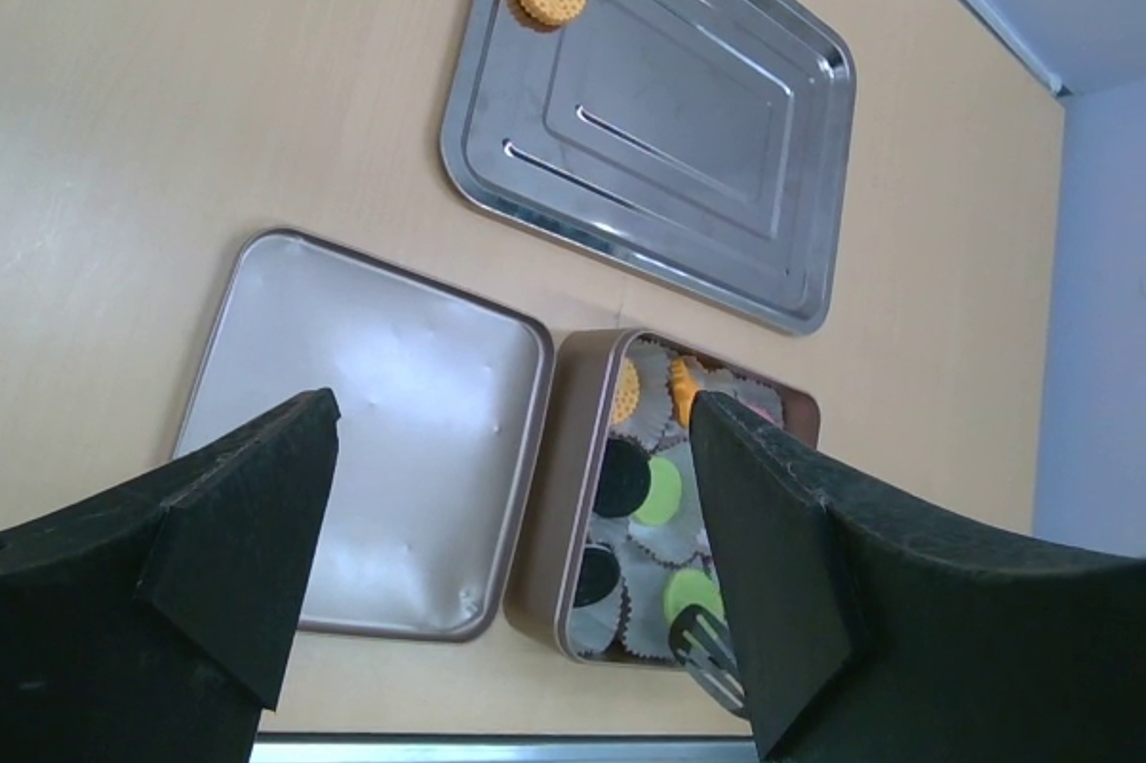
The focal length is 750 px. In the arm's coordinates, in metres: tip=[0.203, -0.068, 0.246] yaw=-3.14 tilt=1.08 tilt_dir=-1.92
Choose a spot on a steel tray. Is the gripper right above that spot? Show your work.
Steel tray: at (690, 105)
Spot straight below the gripper: (254, 395)
Offset right in the image ≈ 0.287 m
Offset up in the image ≈ 0.202 m
Image right, in the arm's axes = (cos(yaw), sin(yaw)) = (cos(-3.14), sin(-3.14)) = (-1.000, -0.002)
Image up, in the arm's axes = (-sin(yaw), cos(yaw)) = (0.002, -1.000)
Move = offset right × image right + offset up × image up = 0.287 × (-1.000, -0.002) + 0.202 × (0.002, -1.000) = (-0.287, -0.203) m
New position = tip + move = (0.203, -0.068) + (-0.287, -0.203) = (-0.084, -0.271) m
Length of the move = √((-0.287)² + (-0.203)²) = 0.352 m
Lined up (within 0.02 m)? 0.352 ≥ 0.02, so no
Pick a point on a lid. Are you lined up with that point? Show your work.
Lid: at (366, 429)
Spot straight below the gripper: (254, 395)
Offset right in the image ≈ 0.056 m
Offset up in the image ≈ -0.017 m
Image right, in the arm's axes = (cos(yaw), sin(yaw)) = (cos(-3.14), sin(-3.14)) = (-1.000, -0.002)
Image up, in the arm's axes = (-sin(yaw), cos(yaw)) = (0.002, -1.000)
Move = offset right × image right + offset up × image up = 0.056 × (-1.000, -0.002) + (-0.017) × (0.002, -1.000) = (-0.056, 0.017) m
New position = tip + move = (0.203, -0.068) + (-0.056, 0.017) = (0.147, -0.051) m
Length of the move = √((-0.056)² + 0.017²) = 0.059 m
Lined up (within 0.02 m)? 0.059 ≥ 0.02, so no
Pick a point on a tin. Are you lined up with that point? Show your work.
Tin: at (566, 488)
Spot straight below the gripper: (254, 395)
Offset right in the image ≈ 0.158 m
Offset up in the image ≈ -0.051 m
Image right, in the arm's axes = (cos(yaw), sin(yaw)) = (cos(-3.14), sin(-3.14)) = (-1.000, -0.002)
Image up, in the arm's axes = (-sin(yaw), cos(yaw)) = (0.002, -1.000)
Move = offset right × image right + offset up × image up = 0.158 × (-1.000, -0.002) + (-0.051) × (0.002, -1.000) = (-0.158, 0.051) m
New position = tip + move = (0.203, -0.068) + (-0.158, 0.051) = (0.045, -0.017) m
Length of the move = √((-0.158)² + 0.051²) = 0.166 m
Lined up (within 0.02 m)? 0.166 ≥ 0.02, so no
